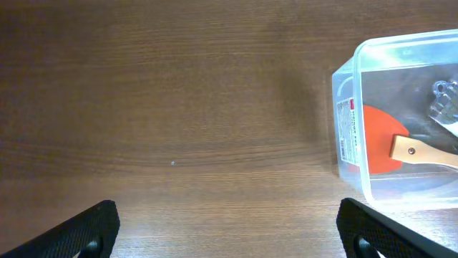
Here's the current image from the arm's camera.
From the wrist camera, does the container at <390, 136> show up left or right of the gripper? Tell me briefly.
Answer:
My answer: right.
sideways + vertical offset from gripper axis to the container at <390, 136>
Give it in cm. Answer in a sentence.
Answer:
It's 22.9 cm right and 8.1 cm down in the gripper's frame.
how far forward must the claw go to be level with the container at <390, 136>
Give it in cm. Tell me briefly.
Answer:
Roughly 22.1 cm ahead of the tips.
